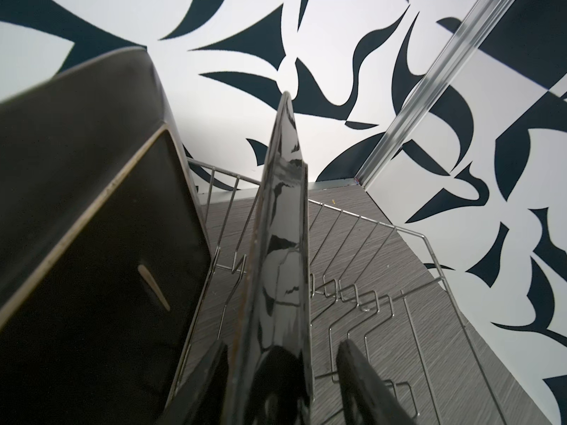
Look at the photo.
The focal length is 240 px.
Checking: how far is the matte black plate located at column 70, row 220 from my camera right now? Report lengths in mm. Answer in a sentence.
In camera coordinates, the matte black plate located at column 70, row 220 has a depth of 84 mm.
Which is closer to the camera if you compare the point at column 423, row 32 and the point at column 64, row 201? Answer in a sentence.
Between the point at column 423, row 32 and the point at column 64, row 201, the one closer to the camera is the point at column 64, row 201.
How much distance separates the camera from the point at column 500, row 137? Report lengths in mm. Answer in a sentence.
In camera coordinates, the point at column 500, row 137 has a depth of 403 mm.
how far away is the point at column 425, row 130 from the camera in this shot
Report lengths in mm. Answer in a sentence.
The distance between the camera and the point at column 425, row 130 comes out to 500 mm.
